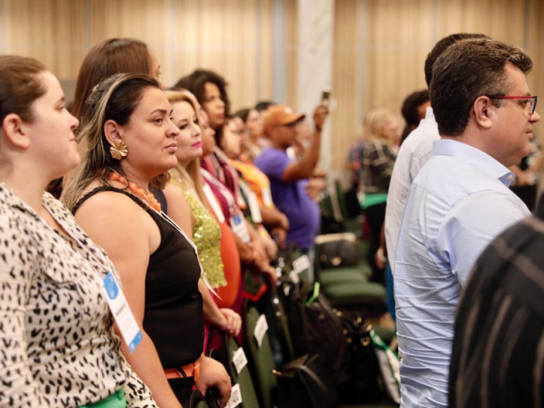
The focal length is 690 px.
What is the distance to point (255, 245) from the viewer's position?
3.38 m

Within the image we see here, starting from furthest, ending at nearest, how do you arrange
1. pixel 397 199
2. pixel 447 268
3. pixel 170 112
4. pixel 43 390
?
pixel 397 199, pixel 170 112, pixel 447 268, pixel 43 390

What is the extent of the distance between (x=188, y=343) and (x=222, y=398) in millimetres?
269

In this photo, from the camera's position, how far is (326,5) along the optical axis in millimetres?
8867

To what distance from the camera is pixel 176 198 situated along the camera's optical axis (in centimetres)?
227

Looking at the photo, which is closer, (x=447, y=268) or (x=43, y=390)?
(x=43, y=390)

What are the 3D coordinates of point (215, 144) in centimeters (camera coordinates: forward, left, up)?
(368, 30, 32)

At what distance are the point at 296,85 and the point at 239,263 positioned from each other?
25.5ft

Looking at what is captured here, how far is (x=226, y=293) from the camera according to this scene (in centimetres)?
274

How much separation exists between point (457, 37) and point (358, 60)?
26.6 ft

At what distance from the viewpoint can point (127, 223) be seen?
168 cm

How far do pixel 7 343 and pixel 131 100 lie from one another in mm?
869

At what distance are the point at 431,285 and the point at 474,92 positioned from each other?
1.60 ft

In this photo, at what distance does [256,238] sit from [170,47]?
23.6ft

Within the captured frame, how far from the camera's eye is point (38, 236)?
49.7 inches

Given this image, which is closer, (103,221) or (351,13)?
(103,221)

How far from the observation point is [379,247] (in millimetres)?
5031

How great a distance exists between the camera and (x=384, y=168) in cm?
543

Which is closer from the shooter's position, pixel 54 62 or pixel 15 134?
pixel 15 134

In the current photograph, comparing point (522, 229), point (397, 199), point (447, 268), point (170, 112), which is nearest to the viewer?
point (522, 229)

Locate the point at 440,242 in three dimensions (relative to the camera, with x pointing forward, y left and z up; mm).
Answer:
(1565, -379, -88)

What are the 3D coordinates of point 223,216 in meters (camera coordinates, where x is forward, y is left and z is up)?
(2.91, 0.20, -0.05)

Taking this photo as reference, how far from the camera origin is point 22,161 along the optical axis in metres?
1.29
